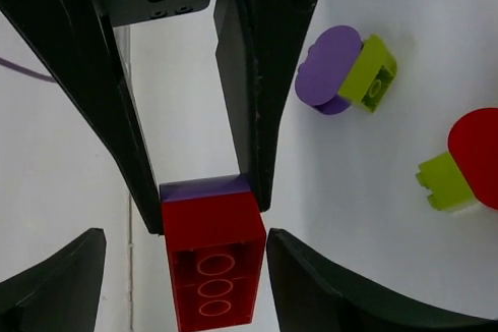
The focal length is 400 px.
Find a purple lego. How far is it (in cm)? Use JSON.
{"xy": [334, 51], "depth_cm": 29.8}
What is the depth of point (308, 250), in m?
0.12
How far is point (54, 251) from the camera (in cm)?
55.2
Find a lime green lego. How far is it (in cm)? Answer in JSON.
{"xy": [373, 71], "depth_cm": 27.8}
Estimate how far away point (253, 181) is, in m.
0.14
